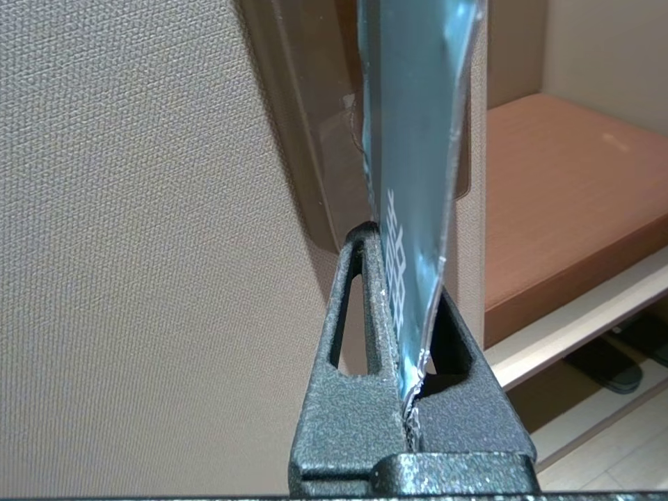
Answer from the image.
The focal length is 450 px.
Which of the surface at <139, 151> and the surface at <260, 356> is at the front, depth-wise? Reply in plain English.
The surface at <139, 151> is nearer the lens.

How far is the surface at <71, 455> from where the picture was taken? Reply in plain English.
Its depth is about 20.4 cm.

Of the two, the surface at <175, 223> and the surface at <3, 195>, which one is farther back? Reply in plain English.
It would be the surface at <175, 223>.

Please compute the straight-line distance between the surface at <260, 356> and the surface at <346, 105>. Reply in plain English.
It comes to 13.0 cm.

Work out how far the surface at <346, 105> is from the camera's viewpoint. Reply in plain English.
Looks like 16.5 cm.

